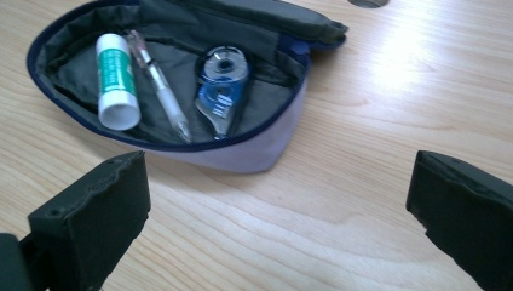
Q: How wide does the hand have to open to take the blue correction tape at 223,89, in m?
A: Around 0.034 m
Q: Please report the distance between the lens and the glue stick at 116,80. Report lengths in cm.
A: Around 18.7 cm
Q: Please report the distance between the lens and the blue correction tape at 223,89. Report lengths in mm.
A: Around 196 mm
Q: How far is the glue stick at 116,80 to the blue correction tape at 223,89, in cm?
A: Around 7.6 cm
